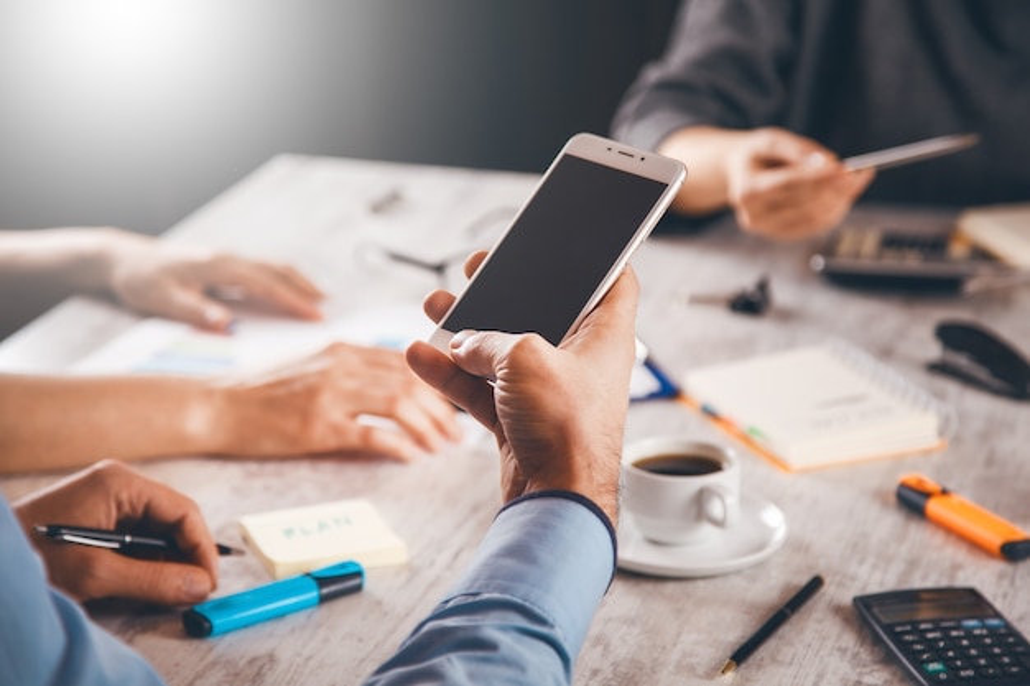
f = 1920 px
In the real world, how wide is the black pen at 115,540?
0.01 metres
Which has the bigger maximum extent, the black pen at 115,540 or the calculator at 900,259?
The calculator
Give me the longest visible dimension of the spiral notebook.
0.19 metres
